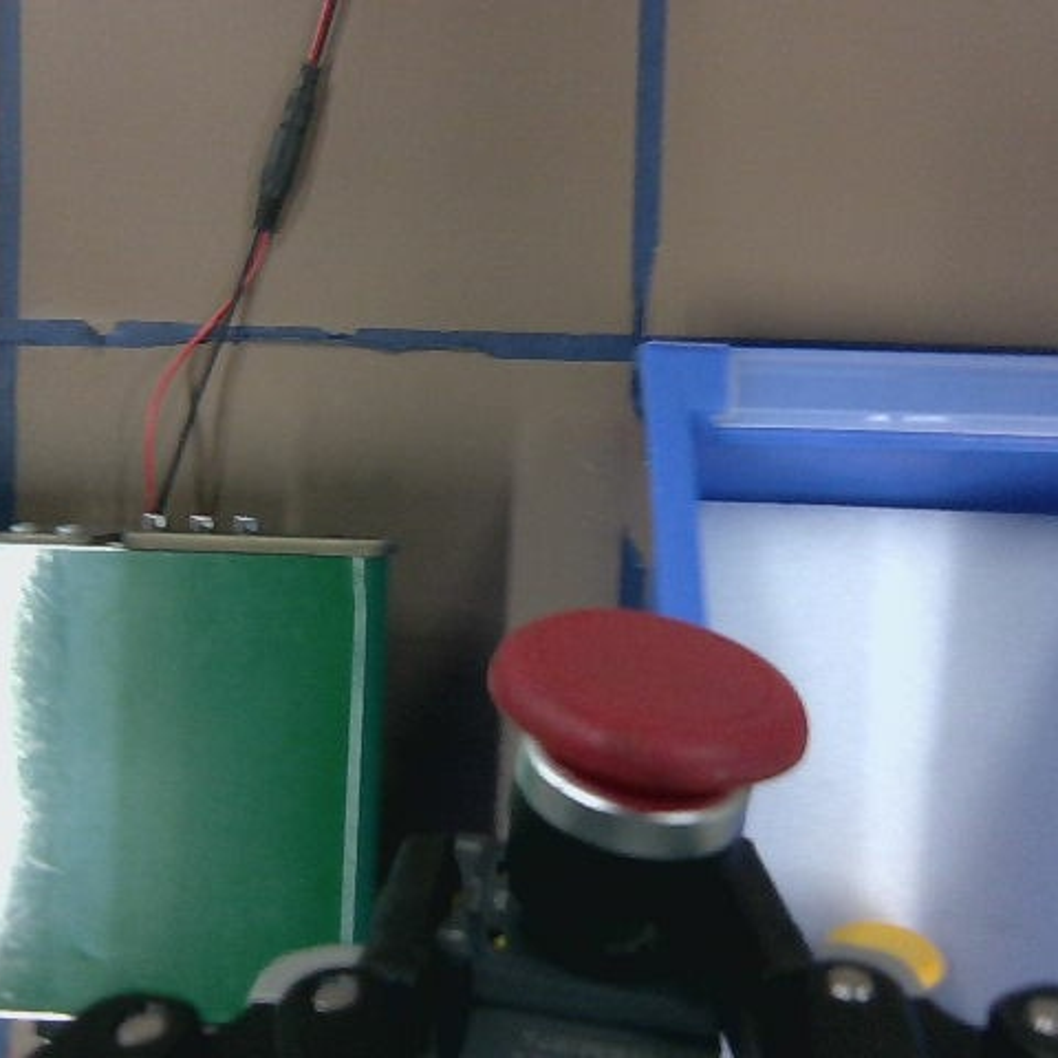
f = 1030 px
Is it the yellow button near <902, 946> or the red button near <657, 710> that's farther from the camera? -> The yellow button.
I'd like to know the width of the red button near <657, 710>. -> 0.041 m.
